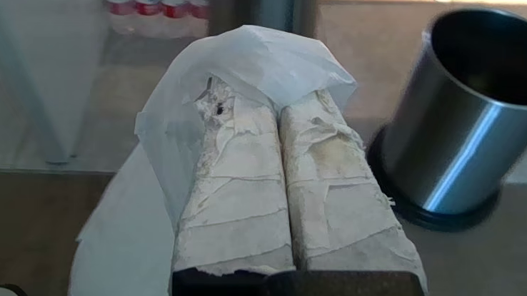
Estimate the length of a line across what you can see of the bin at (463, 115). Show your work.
True size ≈ 18.7 cm
Opposite edges: (409, 79), (520, 155)
Apparent size = √((520 − 409)² + (155 − 79)²) = 135 px
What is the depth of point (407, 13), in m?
1.206
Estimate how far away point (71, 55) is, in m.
0.885
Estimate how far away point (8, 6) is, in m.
0.640
